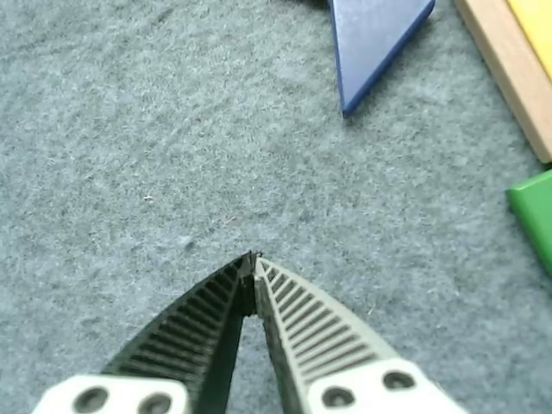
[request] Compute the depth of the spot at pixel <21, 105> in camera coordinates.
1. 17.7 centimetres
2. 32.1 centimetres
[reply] 1
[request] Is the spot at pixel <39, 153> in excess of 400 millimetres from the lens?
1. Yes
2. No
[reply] 2
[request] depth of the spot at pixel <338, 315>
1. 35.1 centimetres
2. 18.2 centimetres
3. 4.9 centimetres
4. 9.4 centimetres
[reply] 4
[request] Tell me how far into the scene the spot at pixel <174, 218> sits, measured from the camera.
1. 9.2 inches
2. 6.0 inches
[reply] 2
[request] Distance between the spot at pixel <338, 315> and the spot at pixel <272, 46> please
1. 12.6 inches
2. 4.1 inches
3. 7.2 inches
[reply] 2
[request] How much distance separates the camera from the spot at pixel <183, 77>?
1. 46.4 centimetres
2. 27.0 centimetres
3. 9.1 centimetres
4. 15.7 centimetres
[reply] 4
